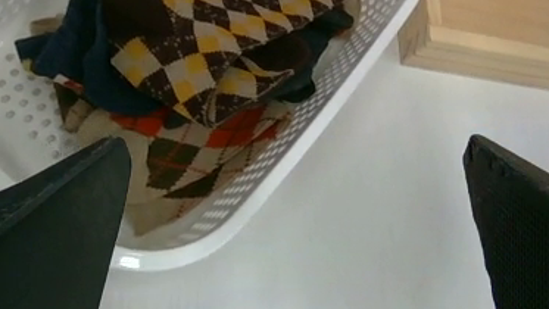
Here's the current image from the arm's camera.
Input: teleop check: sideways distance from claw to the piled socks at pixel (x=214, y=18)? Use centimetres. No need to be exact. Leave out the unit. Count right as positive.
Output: -5
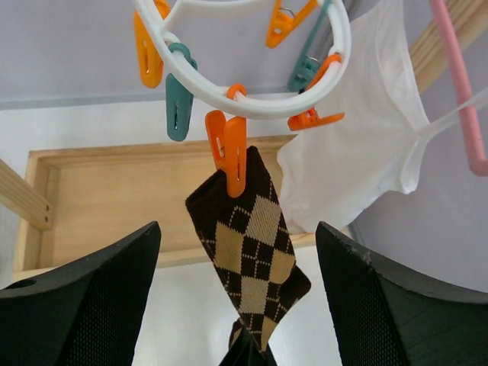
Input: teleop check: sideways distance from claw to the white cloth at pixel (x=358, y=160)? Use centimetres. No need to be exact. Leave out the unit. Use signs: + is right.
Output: 15
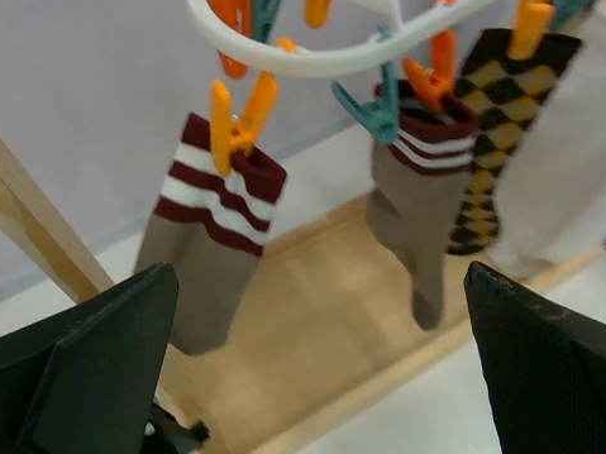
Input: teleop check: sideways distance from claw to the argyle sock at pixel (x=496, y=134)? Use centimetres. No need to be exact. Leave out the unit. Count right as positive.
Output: 14
